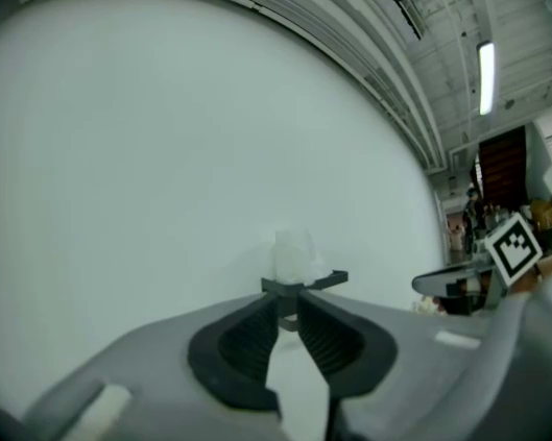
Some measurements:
Distance to point (x=332, y=197) exceeds distance to point (x=244, y=203) by how much? (in cm) 17.4 cm
Please tell me the depth of point (x=236, y=168) as seen from the camera. (in cm) 34.2 cm
Say whether point (x=304, y=175) sits closer to the lens than point (x=248, y=268) does. Yes or no? no
Which of the two, point (x=412, y=127) or point (x=223, y=109), is further from the camera? point (x=412, y=127)
Point (x=244, y=203) from point (x=223, y=109), distance? (in cm) 26.0 cm
How far is point (x=248, y=268) located from point (x=412, y=127)? (in cm) 279.5 cm
What is the true 3D distance from point (x=236, y=168) to point (x=304, y=175)? (in cm) 21.0 cm
